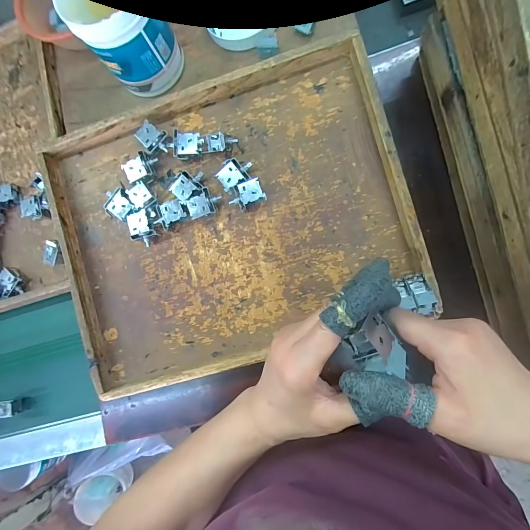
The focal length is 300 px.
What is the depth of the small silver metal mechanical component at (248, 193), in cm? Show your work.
Edge pixels: (229, 203), (262, 188)
Actual size: about 5.3 cm
Size in pixels = sqrt((262 - 229)^2 + (203 - 188)^2) = 36 px
Distance = focal length * actual size / size in pixels = 300 * 5.3 / 36 = 44.2 cm
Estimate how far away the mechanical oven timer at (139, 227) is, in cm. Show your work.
Edge pixels: (145, 209), (146, 246)
Actual size: about 5.6 cm
Size in pixels = sqrt((146 - 145)^2 + (246 - 209)^2) = 37 px
Distance = focal length * actual size / size in pixels = 300 * 5.6 / 37 = 45.4 cm
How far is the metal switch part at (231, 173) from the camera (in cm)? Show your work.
Edge pixels: (220, 183), (250, 162)
Actual size: about 5.4 cm
Size in pixels = sqrt((250 - 220)^2 + (183 - 162)^2) = 37 px
Distance = focal length * actual size / size in pixels = 300 * 5.4 / 37 = 43.8 cm
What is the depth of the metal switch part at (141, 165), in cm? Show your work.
Edge pixels: (125, 175), (157, 158)
Actual size: about 5.4 cm
Size in pixels = sqrt((157 - 125)^2 + (175 - 158)^2) = 36 px
Distance = focal length * actual size / size in pixels = 300 * 5.4 / 36 = 45.0 cm
